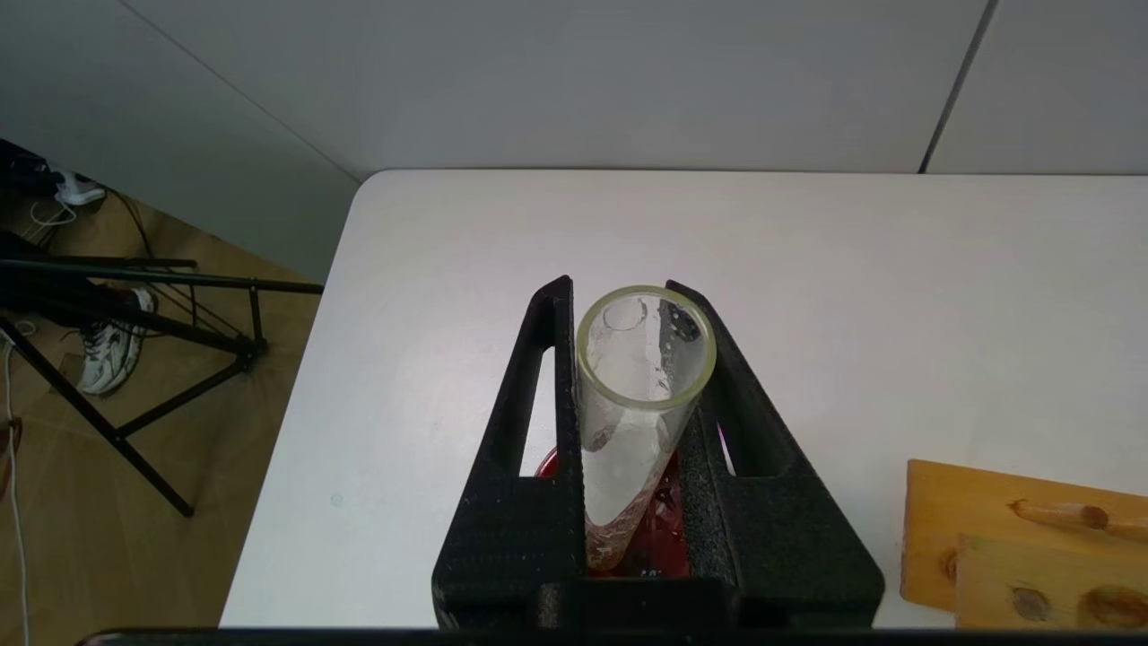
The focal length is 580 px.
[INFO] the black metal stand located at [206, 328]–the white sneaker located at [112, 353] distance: 32 centimeters
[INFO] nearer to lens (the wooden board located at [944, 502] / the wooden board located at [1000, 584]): the wooden board located at [1000, 584]
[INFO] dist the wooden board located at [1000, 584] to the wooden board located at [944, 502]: 8 centimeters
